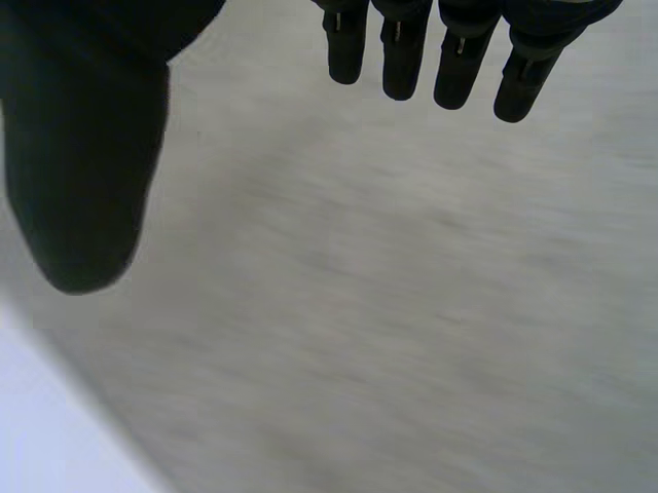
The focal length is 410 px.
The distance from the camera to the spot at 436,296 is 0.601 metres.
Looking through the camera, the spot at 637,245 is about 0.600 metres away.
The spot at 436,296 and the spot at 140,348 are 0.453 metres apart.
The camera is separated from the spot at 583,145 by 0.650 metres.
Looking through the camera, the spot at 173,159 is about 0.694 metres away.
